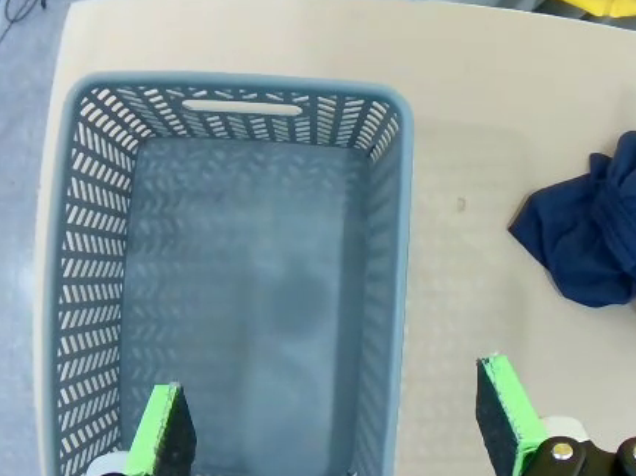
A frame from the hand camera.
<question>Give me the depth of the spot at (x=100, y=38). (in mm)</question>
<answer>445 millimeters.</answer>
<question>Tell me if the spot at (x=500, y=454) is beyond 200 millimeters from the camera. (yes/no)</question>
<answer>no</answer>
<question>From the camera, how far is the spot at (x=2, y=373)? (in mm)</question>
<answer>Depth: 1299 millimeters.</answer>
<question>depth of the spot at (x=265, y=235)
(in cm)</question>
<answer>The depth is 43.1 centimeters.</answer>
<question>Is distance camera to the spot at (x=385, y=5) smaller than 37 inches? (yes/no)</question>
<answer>yes</answer>
